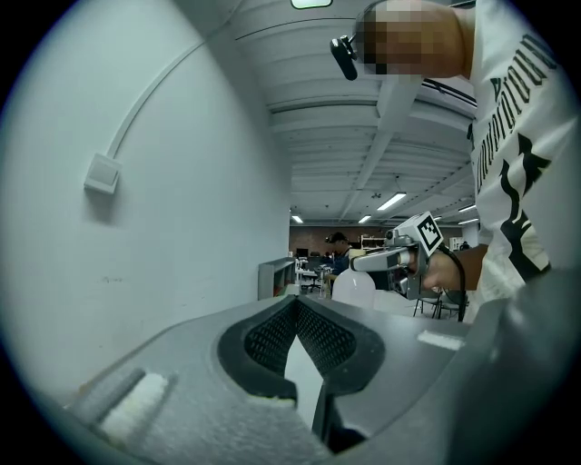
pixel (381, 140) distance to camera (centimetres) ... 136.0
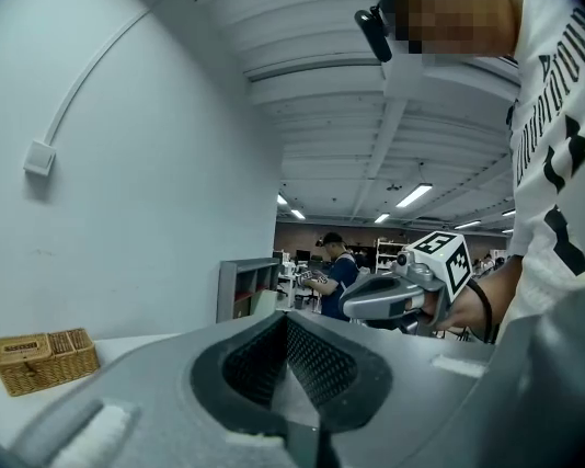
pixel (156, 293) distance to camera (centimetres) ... 64.2
